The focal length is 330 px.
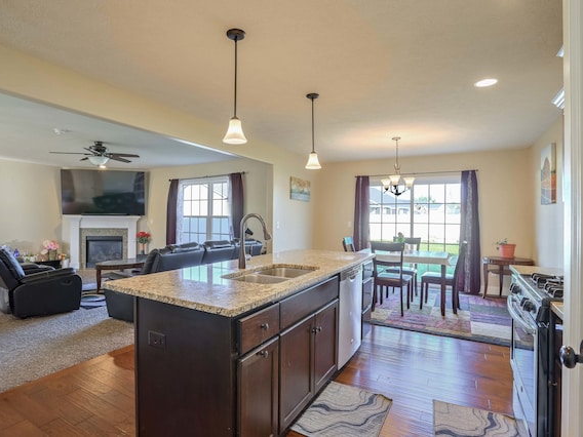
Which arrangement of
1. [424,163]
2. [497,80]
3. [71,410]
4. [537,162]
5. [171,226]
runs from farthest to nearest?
[171,226]
[424,163]
[537,162]
[497,80]
[71,410]

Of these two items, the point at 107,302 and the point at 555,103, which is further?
the point at 107,302

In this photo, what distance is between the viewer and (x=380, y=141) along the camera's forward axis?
517 centimetres

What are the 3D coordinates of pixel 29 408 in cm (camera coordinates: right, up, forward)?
(-175, -127, 214)

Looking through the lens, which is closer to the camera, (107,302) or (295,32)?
(295,32)

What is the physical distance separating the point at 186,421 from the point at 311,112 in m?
3.22

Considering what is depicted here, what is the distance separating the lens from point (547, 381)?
61.1 inches

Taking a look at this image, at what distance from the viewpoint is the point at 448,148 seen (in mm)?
5664

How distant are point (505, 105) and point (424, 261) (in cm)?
206

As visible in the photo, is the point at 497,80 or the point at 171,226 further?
the point at 171,226

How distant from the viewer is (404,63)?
2.64m

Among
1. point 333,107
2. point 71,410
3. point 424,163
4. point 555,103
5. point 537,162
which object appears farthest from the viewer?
point 424,163

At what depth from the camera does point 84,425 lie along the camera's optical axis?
2.01 m

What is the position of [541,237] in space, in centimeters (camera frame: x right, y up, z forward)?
(359, -27, 493)

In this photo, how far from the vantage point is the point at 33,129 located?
454cm

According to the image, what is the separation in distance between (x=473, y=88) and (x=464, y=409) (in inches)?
106

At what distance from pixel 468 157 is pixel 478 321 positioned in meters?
3.06

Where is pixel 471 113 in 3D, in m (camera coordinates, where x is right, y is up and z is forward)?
(2.03, 1.19, 3.85)

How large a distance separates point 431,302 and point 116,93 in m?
5.02

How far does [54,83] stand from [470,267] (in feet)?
20.7

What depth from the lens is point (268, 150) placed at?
539cm

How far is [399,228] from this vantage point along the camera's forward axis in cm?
668

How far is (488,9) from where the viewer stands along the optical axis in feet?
6.48
